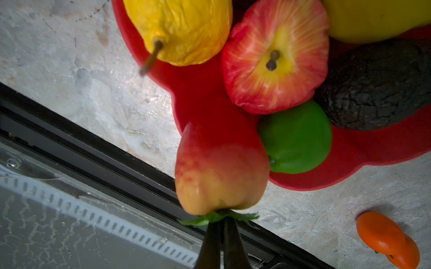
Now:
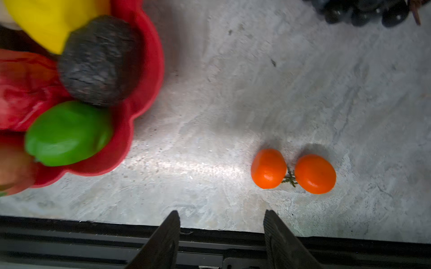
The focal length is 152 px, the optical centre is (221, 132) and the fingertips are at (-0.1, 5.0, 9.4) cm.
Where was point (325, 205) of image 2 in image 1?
[370, 259]
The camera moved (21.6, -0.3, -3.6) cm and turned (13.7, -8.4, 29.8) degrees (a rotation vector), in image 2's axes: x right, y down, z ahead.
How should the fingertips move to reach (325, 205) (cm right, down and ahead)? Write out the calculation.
Same point in image 1: (370, 259)
Lens distortion: small
Without the rotation = (370, 259) rotated by (-13.7, 8.4, -29.8) degrees = (548, 222)
Parallax in x = 548 − 325 = 223 px
Pixels from centre = 548 − 221 = 327 px
Depth = (focal length × move right − pixels from centre × move ahead) / parallax = (152 × 21.6 − 327 × (-3.6)) / 223 = (3283.2 − (-1177.2)) / 223 = 4460.4 / 223 = 20.0 cm
Right of the camera ≈ 13.7 cm
Down from the camera ≈ 9.0 cm
From the fingertips = (right, down, depth) − fingertips = (13.7, 9.0, 20.0) − (-0.1, 5.0, 9.4) = (13.8, 4.0, 10.6) cm
Would closing now pinch that exact spot? no
